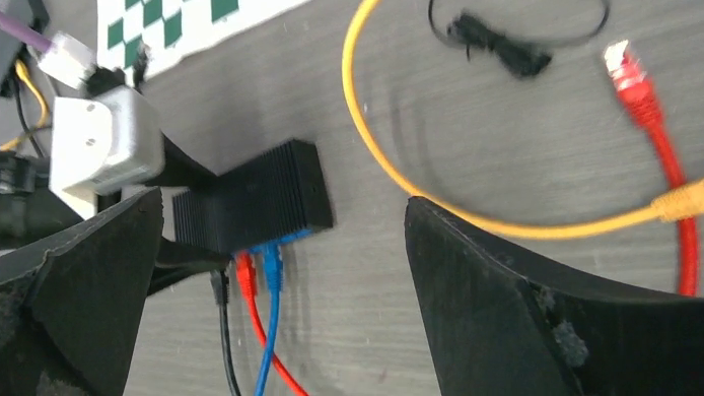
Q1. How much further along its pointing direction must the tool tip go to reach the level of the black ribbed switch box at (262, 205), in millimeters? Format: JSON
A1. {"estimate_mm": 93}

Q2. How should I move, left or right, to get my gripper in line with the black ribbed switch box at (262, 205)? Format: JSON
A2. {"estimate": "left"}

